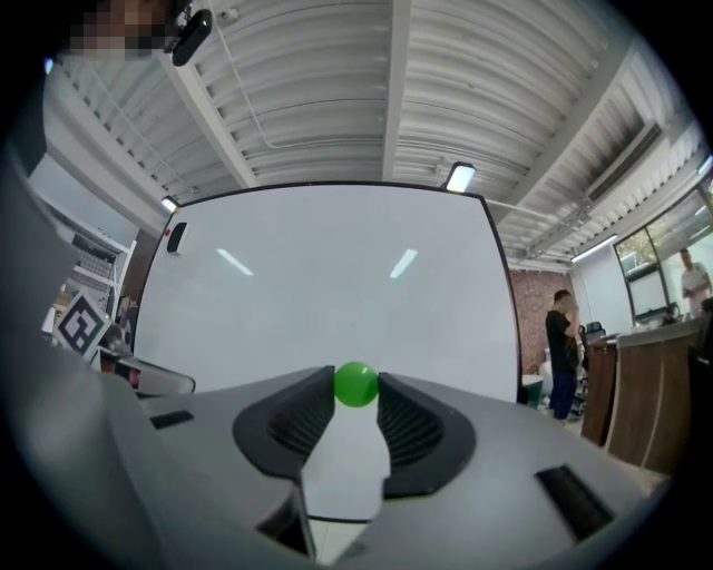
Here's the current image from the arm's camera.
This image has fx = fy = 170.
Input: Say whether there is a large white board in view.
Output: Yes, there is.
Input: Camera-wise, the surface at x=199, y=290 or the small green round magnet at pixel x=357, y=382, which is closer? Answer in a sentence.
Output: Between the surface at x=199, y=290 and the small green round magnet at pixel x=357, y=382, the one that comes first in depth is the small green round magnet at pixel x=357, y=382.
Input: I'd like the distance from the camera to the surface at x=391, y=160. Report lengths in cm. Answer in a sentence.
Output: Measured from the camera, the surface at x=391, y=160 is 133.2 cm away.
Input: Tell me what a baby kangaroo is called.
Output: A baby kangaroo is called a joey.
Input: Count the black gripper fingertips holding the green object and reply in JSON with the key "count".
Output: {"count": 2}
Input: Range to the surface at x=286, y=136? Report lengths in cm. Answer in a sentence.
Output: By my estimate, the surface at x=286, y=136 is 125.0 cm from the camera.
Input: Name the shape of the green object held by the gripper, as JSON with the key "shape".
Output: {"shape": "sphere"}
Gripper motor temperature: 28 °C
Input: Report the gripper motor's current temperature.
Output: 28 °C
